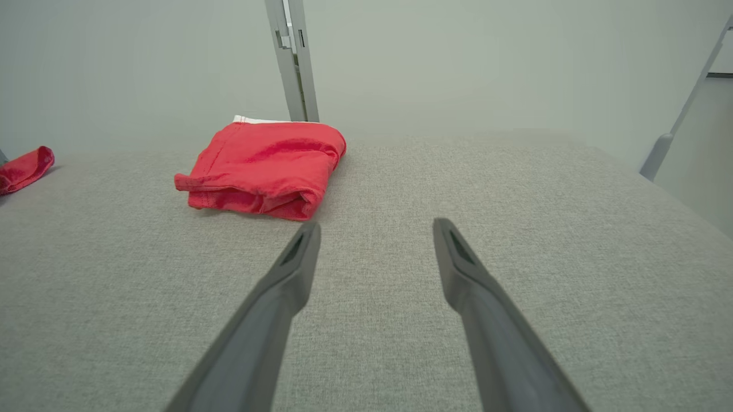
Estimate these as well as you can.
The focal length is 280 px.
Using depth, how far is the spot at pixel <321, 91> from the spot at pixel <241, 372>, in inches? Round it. 29 in
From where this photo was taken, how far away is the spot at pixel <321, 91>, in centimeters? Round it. 72 cm
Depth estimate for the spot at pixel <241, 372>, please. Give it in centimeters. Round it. 6 cm
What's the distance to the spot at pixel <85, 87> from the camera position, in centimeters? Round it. 73 cm
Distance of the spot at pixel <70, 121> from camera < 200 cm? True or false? true
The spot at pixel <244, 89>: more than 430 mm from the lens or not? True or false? true
